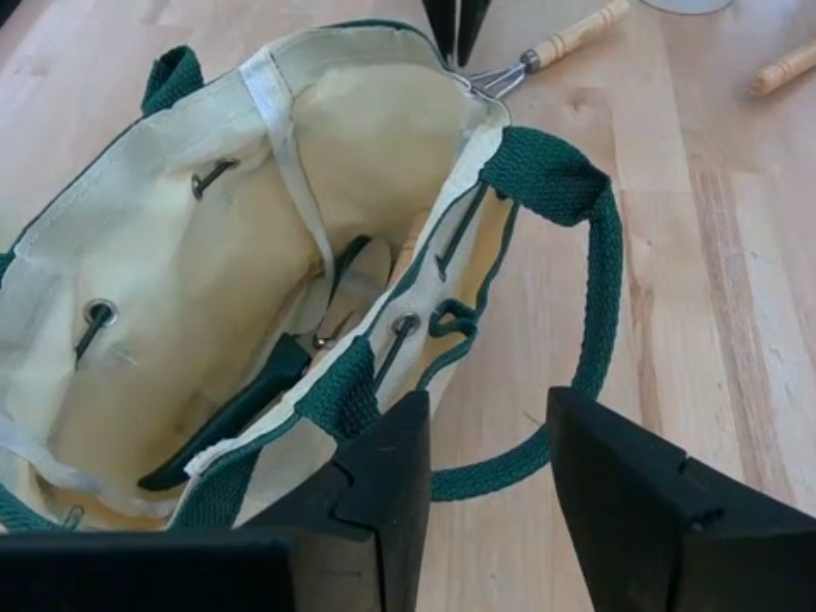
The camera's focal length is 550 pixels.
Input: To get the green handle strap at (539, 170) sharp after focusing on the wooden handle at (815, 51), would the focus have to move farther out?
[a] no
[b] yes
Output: a
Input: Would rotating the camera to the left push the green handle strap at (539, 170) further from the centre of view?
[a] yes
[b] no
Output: a
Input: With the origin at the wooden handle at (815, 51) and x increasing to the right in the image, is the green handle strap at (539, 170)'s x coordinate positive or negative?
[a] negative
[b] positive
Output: a
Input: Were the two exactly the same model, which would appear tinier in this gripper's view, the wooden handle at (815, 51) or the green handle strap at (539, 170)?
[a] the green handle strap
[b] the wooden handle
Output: b
